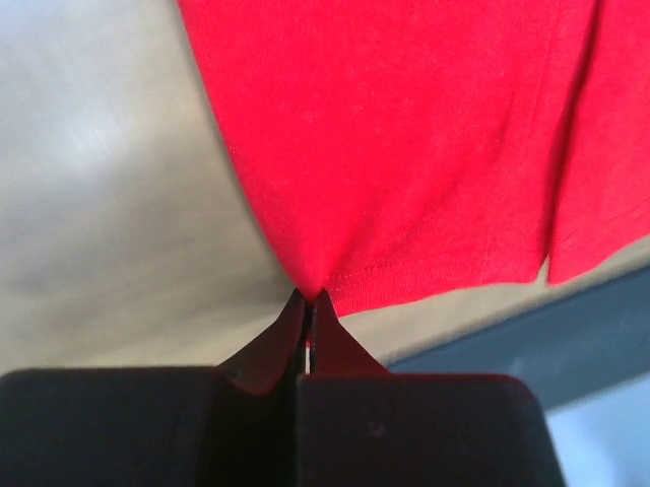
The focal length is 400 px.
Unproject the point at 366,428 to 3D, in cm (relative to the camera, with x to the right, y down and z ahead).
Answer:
(0.3, 1.4, 3.1)

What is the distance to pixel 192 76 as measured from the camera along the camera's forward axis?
9.7 cm

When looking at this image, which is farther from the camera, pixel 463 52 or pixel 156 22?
pixel 463 52

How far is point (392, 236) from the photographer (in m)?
0.145

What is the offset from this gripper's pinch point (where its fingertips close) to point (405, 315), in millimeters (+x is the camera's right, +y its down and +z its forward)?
(41, 11, 26)

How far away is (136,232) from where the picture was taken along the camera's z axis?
4.72 inches

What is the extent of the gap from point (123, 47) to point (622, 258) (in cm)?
21.5

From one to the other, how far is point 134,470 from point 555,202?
16.7 centimetres

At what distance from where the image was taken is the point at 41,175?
0.103 meters

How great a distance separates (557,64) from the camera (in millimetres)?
120

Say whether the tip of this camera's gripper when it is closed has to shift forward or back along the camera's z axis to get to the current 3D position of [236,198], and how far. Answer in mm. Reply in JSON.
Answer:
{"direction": "back", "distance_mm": 28}

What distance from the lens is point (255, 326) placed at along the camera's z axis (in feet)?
0.517

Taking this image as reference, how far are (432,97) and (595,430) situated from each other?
1.123ft

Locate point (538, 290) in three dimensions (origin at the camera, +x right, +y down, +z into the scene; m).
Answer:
(0.100, 0.020, 0.186)

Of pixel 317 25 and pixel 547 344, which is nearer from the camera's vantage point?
pixel 317 25

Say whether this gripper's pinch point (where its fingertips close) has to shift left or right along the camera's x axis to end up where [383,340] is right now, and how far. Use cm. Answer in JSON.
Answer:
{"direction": "right", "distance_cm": 3.2}

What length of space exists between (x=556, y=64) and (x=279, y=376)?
0.398ft

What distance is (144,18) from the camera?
8.8 cm

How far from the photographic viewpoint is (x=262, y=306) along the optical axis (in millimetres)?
152

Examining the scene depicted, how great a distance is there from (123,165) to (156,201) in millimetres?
13

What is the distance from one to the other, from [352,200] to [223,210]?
0.136 feet

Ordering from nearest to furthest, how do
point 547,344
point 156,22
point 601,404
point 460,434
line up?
point 460,434
point 156,22
point 547,344
point 601,404

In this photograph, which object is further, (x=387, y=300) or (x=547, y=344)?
(x=547, y=344)

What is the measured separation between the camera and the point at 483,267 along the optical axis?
0.538 feet

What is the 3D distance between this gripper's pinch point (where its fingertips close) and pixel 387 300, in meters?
0.032

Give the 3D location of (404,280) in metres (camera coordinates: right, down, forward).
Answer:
(0.030, 0.013, 0.157)

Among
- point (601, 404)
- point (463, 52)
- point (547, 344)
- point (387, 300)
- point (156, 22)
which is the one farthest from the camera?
point (601, 404)
